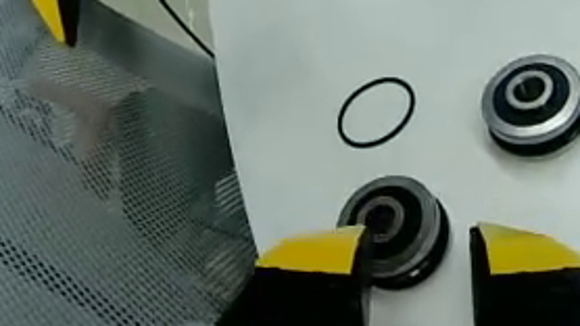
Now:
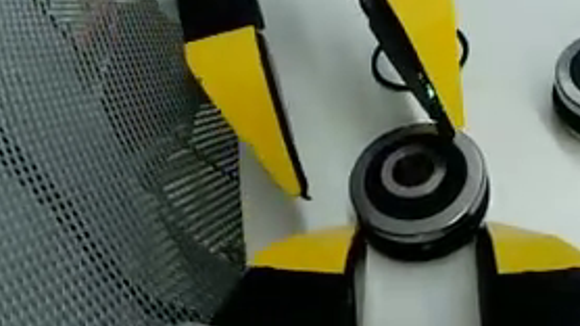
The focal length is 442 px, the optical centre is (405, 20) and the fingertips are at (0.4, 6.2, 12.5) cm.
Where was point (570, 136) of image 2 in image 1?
[510, 158]
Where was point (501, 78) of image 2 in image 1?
[443, 119]
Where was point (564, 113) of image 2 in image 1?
[499, 142]
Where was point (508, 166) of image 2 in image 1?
[461, 196]
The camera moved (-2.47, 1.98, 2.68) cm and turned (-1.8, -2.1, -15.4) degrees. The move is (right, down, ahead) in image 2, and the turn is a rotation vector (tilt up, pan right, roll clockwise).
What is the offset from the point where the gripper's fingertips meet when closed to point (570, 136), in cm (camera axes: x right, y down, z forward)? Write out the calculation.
In image 1: (510, 158)
Lens distortion: too large to triangulate
Estimated depth ~ 14.2 cm
Right of the camera ~ 5.7 cm
Down from the camera ~ 4.0 cm
From the fingertips = (right, down, depth) - fingertips = (5.7, 4.0, 14.2) - (0.4, 6.2, 12.5) = (5.3, -2.2, 1.7) cm
Is that point where the fingertips would close? no
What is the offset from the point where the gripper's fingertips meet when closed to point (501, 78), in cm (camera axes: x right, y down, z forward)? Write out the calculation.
In image 1: (443, 119)
Lens distortion: small
Corrected for the turn = (443, 119) rotated by (1.8, 2.1, 15.4) degrees = (433, 114)
Parallax in x = 433 - 501 = -68 px
Pixels from centre = 433 - 405 = 28 px
Depth = (focal length * move right - pixels from centre * move ahead) / parallax = (442 * (-2.47) - 28 * 2.68) / (-68) = (-1091.74 - 75.04) / (-68) = -1166.78 / (-68) = 17.2 cm
Right of the camera = (x - centre x) * depth / focal length = (501 - 405) * 17.2 / 442 = 3.7 cm
Down from the camera = (y - centre y) * depth / focal length = (78 - 20) * 17.2 / 442 = 2.3 cm
From the fingertips = (right, down, depth) - fingertips = (3.7, 2.3, 17.2) - (0.4, 6.2, 12.5) = (3.3, -3.9, 4.7) cm
Is that point where the fingertips would close? no
